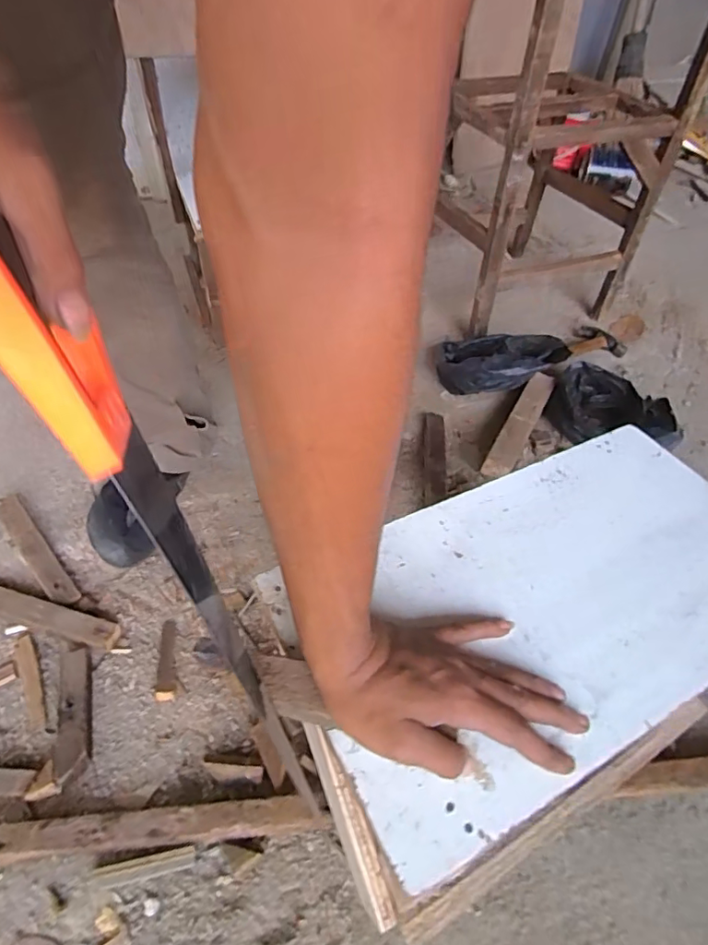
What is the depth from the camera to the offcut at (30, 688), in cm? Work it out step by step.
Edges: (20, 635), (42, 731)
Actual size across the view ≈ 11.1 cm
Size in pixels = sqrt((42 - 20)^2 + (731 - 635)^2) = 98 px
Focal length ≈ 530 px
Distance = focal length * actual size / size in pixels = 530 * 11.1 / 98 = 60.0 cm
